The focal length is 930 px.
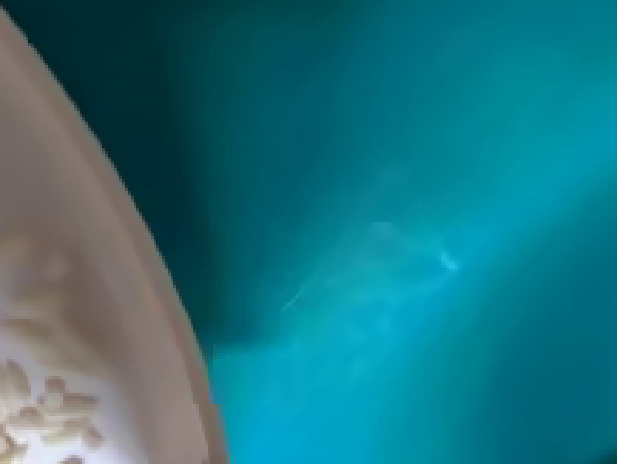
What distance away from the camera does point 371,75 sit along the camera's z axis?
9.4 centimetres

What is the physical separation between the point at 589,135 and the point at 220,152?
0.04 m

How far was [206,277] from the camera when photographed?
0.10 m

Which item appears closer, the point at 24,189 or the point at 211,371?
the point at 24,189

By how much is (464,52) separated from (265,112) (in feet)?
0.07

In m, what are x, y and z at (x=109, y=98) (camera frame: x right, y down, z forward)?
(-0.021, -0.014, 0.093)

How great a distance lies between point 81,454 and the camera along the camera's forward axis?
0.329 feet

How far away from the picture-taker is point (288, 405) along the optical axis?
11.5 cm

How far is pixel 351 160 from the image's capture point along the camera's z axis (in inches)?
3.88

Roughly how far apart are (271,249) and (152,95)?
0.88 inches

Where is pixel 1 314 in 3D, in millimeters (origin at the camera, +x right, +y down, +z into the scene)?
(-32, 9, 94)

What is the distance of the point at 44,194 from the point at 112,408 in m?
0.03

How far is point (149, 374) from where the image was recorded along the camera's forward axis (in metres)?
0.10

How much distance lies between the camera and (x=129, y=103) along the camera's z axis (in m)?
0.09

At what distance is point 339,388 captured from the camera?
11.4 centimetres
